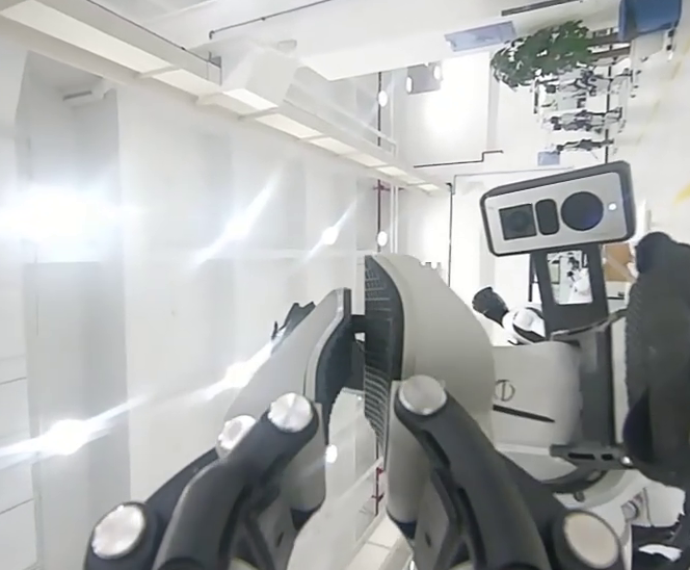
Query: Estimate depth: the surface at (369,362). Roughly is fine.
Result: About 12 centimetres from the camera.
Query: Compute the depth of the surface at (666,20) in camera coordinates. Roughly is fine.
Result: I'd estimate 432 centimetres.
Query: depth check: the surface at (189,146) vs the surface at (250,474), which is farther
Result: That would be the surface at (189,146).
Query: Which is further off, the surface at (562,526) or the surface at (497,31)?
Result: The surface at (497,31), I'd say.
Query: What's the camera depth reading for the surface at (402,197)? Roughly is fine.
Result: It's roughly 833 centimetres from the lens.
